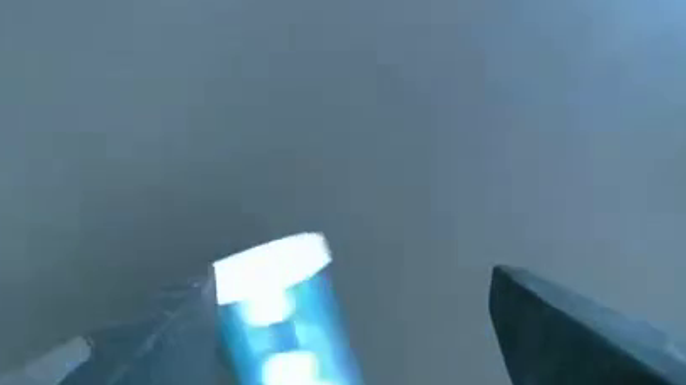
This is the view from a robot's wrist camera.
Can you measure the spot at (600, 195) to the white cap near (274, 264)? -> 4.8 inches
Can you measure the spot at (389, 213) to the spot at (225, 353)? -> 2.4 inches
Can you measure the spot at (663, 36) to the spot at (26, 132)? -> 8.3 inches
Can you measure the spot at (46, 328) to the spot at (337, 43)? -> 4.2 inches
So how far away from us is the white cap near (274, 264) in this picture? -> 4.8 inches
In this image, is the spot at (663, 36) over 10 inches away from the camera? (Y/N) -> N
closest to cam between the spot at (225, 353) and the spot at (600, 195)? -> the spot at (225, 353)
